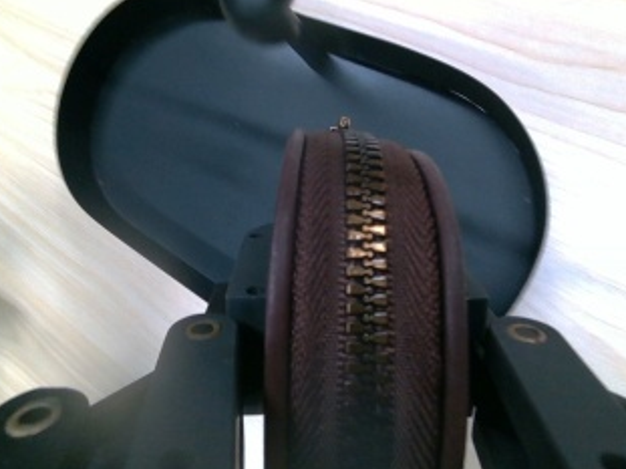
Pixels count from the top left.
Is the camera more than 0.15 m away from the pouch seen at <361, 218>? no
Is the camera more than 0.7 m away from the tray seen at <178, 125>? no
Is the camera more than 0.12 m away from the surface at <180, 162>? yes
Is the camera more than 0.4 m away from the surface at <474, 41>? no
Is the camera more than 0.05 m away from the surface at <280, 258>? yes
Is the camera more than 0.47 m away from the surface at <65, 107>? no
